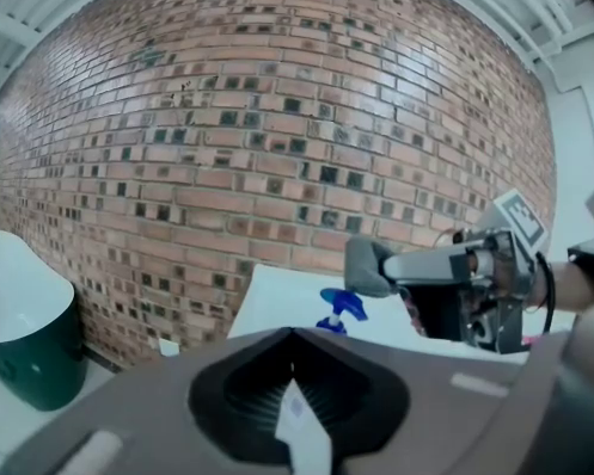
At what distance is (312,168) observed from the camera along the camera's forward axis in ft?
1.54

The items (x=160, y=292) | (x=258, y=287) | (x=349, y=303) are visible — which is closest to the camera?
(x=349, y=303)

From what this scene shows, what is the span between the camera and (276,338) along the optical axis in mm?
92

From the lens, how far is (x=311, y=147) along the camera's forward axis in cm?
45.8

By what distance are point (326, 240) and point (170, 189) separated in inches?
19.01

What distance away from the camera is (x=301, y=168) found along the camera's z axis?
0.47 m

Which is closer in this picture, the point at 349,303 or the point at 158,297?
the point at 349,303

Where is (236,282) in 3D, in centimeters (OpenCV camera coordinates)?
(-18.1, 13.5, 50.8)

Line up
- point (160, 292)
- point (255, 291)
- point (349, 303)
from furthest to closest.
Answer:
point (160, 292)
point (255, 291)
point (349, 303)

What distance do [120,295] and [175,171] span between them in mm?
533

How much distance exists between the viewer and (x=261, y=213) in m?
0.48

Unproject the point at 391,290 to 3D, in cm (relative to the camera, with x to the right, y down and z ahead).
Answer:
(8.2, 4.5, 14.4)

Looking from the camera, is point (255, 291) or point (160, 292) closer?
point (255, 291)

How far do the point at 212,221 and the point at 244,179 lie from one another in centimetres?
14.9

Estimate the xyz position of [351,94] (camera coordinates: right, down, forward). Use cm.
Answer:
(16.6, -41.3, 43.7)

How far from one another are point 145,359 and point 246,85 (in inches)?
44.63

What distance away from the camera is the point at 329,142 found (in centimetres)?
45.9

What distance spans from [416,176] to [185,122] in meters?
0.71

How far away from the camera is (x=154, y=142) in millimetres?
416

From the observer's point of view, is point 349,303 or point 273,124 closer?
point 349,303

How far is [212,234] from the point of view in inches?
18.86

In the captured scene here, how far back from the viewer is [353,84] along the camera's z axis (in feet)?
1.42

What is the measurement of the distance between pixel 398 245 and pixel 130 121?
0.96 meters
